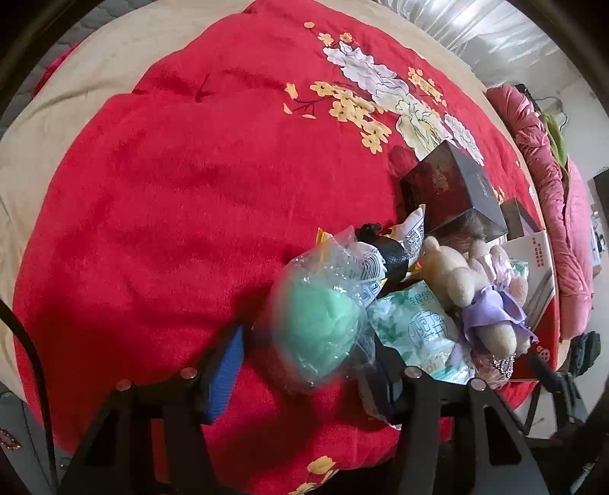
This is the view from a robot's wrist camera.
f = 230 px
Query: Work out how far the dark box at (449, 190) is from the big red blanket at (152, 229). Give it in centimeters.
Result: 20.5 cm
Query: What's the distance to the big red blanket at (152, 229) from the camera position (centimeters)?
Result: 10.7 cm
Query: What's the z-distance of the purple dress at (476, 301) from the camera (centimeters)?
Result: 10.3 cm
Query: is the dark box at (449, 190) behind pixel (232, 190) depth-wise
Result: yes
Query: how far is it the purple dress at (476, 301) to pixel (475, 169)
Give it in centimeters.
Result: 13.4 cm
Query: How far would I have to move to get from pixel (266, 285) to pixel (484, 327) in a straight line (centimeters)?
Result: 12.2 cm
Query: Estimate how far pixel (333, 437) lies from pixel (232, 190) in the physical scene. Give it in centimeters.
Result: 15.7 cm
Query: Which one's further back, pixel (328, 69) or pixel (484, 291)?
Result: pixel (328, 69)
